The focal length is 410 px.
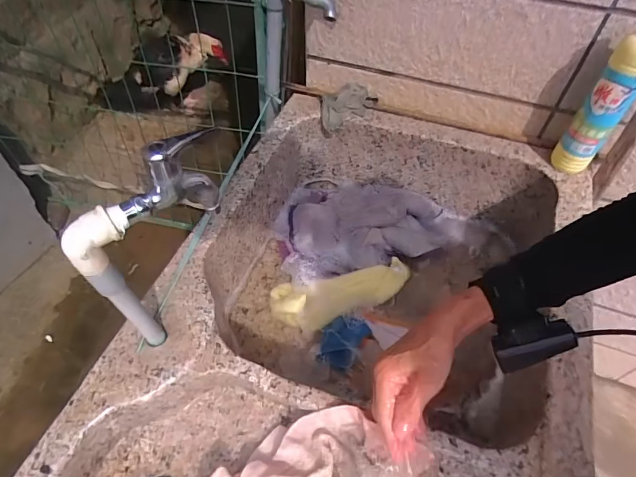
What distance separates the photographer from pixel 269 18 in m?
0.66

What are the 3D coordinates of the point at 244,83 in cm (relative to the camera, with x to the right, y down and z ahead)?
(-18.7, -39.6, 104.6)

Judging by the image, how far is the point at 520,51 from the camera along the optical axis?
618 millimetres

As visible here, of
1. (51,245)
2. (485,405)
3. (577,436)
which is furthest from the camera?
(51,245)

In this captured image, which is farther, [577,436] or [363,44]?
[363,44]

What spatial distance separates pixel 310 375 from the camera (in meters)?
0.63

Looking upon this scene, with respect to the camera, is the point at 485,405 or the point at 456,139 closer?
the point at 485,405

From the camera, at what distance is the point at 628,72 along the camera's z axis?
1.735 feet

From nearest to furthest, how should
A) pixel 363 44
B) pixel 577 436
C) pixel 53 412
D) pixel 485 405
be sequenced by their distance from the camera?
pixel 577 436
pixel 485 405
pixel 363 44
pixel 53 412

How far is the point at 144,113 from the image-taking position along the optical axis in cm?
207.1

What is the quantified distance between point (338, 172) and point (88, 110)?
4.973 ft

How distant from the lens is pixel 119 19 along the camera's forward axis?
6.558 ft

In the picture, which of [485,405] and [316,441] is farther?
[485,405]

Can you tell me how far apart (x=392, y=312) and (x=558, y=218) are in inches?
11.59

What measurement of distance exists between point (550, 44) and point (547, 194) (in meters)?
0.23

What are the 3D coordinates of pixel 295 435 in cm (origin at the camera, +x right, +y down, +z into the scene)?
(-2.6, 22.8, 47.5)

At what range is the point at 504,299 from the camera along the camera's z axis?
1.233ft

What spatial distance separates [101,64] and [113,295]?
6.388ft

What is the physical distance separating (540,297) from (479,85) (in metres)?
0.44

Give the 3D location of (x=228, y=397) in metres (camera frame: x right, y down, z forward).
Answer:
(-0.115, 0.204, 0.525)

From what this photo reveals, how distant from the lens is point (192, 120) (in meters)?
2.18

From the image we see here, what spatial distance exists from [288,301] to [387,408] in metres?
0.36

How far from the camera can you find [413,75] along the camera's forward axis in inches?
28.24
